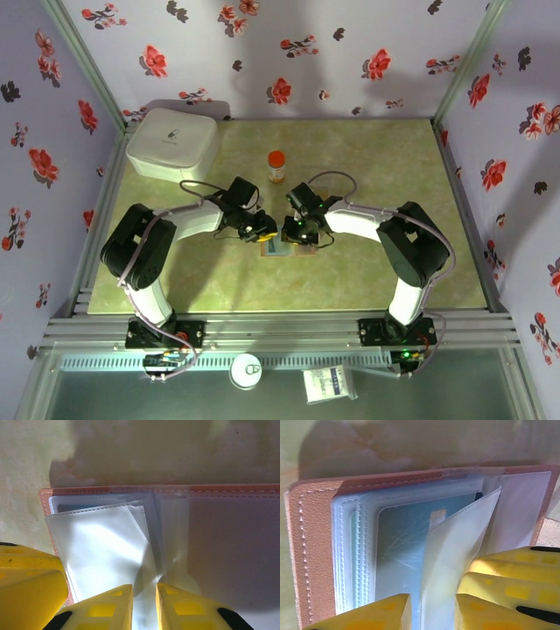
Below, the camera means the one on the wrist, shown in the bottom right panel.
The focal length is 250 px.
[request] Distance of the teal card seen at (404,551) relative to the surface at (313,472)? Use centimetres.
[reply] 4.2 cm.
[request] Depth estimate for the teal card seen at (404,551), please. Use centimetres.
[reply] 9.6 cm.
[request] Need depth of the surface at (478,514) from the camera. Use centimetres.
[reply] 11.2 cm.
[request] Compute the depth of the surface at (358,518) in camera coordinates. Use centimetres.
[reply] 8.1 cm.
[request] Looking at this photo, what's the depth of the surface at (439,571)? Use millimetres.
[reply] 104 mm.
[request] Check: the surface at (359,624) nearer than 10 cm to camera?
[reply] Yes.
